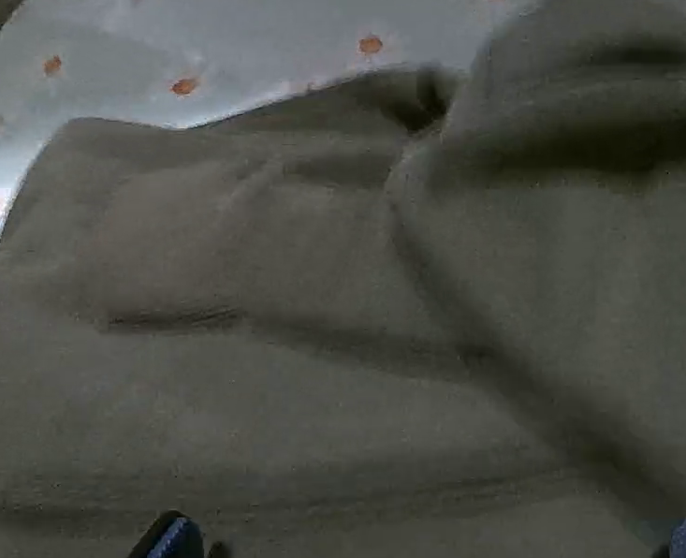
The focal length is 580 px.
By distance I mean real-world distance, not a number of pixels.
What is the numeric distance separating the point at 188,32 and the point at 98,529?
1.346 ft

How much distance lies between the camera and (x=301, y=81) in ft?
1.364

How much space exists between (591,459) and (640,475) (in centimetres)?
1.3

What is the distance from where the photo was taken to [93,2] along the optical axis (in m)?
0.453

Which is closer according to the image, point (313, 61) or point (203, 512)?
point (203, 512)

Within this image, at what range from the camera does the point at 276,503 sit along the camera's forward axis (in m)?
0.123

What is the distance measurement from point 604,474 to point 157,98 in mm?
403

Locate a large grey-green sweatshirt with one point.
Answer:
(279,340)

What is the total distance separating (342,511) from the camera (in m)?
0.121

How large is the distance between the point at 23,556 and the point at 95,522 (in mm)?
23

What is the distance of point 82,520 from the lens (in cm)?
12.3

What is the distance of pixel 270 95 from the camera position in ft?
1.350

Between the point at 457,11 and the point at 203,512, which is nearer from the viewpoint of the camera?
the point at 203,512

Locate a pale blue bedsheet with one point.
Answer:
(260, 12)

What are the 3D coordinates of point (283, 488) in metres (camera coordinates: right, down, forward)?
(-0.015, 0.046, 0.125)

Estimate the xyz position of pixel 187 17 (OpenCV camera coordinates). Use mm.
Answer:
(-135, -219, 438)

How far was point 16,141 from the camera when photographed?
39.1 cm

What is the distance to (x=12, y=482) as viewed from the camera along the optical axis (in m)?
0.127

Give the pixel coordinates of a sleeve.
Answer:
(588, 115)
